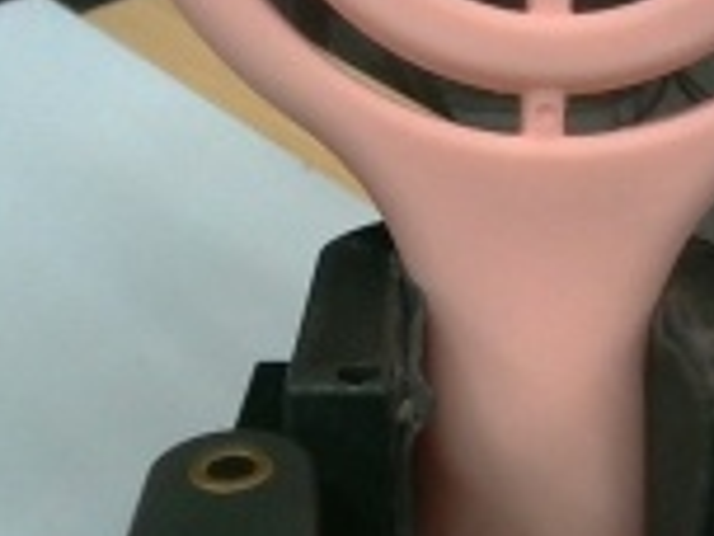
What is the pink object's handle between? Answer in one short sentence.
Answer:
The pink object's handle is between the black jaws of the gripper.
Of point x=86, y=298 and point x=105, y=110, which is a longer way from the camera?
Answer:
Point x=105, y=110.
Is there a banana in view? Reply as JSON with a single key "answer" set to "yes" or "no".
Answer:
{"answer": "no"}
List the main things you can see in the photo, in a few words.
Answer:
pink plastic object, black gripper, pale flat surface
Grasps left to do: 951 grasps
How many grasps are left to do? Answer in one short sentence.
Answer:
There are 951 grasps left to do.
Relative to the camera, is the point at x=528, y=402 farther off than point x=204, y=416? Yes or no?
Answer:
No.
